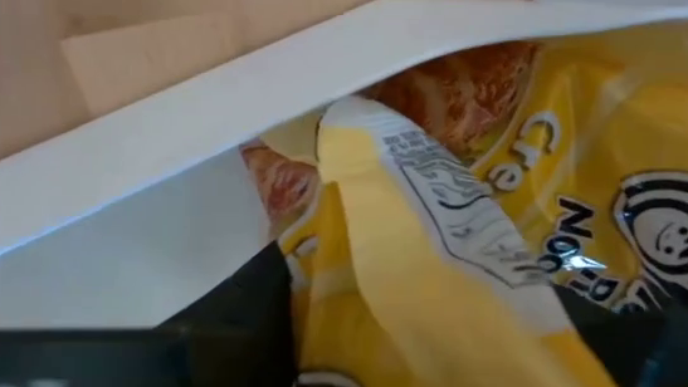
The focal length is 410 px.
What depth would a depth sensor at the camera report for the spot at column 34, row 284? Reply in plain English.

Looks like 13.0 cm.

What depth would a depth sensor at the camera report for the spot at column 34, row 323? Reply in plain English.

Looks like 13.6 cm.

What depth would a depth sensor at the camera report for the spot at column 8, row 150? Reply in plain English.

Looks like 10.4 cm.

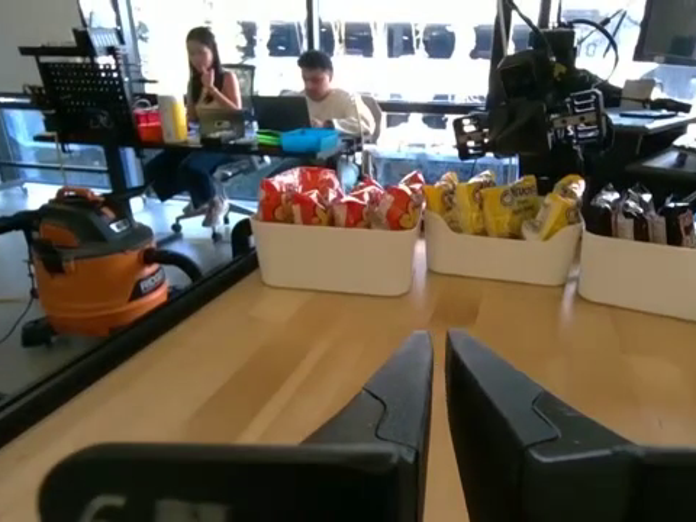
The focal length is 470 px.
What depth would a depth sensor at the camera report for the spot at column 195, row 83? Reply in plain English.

Looks like 268.2 cm.

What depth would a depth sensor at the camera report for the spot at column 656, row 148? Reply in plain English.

Looks like 103.8 cm.

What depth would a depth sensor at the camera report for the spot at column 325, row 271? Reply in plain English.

Looks like 55.1 cm.

